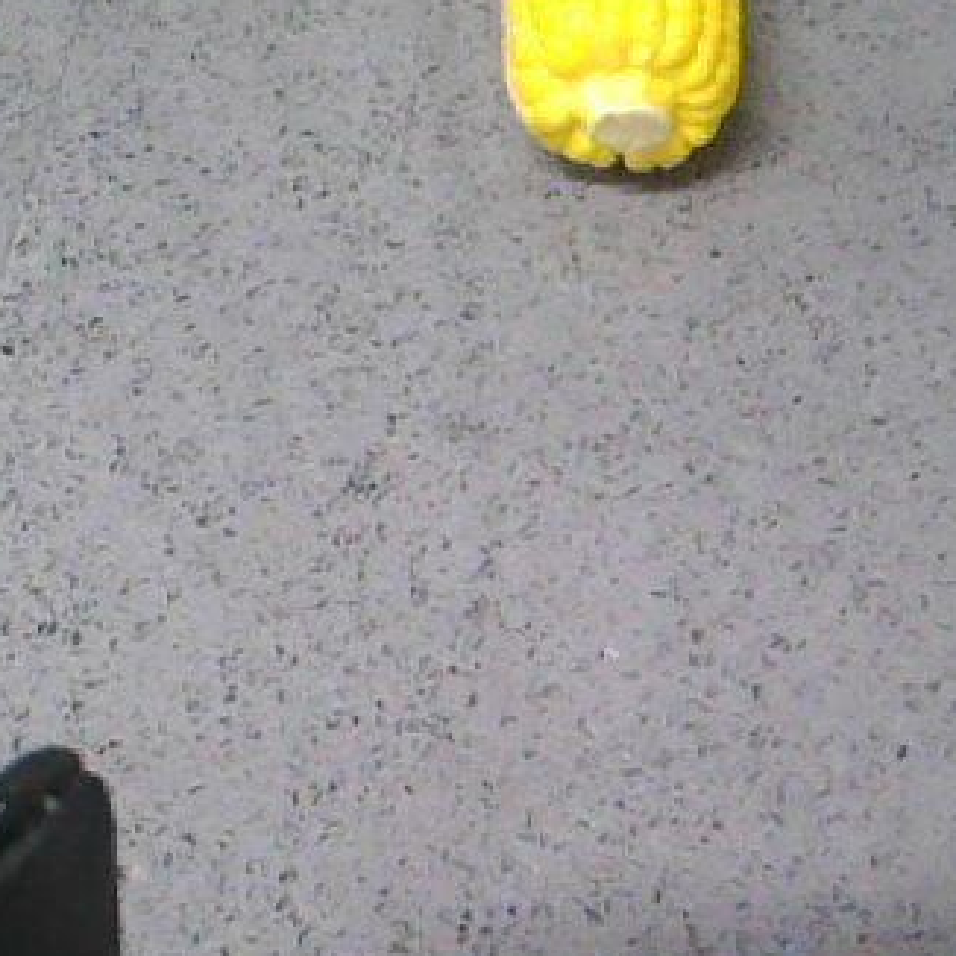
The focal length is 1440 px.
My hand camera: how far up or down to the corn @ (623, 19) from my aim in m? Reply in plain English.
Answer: The vertical component of the corn @ (623, 19)'s offset from the gripper axis, in the wrist image, is 0.05 m up.
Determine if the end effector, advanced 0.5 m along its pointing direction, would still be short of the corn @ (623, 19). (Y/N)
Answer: N
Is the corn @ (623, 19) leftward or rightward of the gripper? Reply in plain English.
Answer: Measured against the claw, the corn @ (623, 19) lies right.
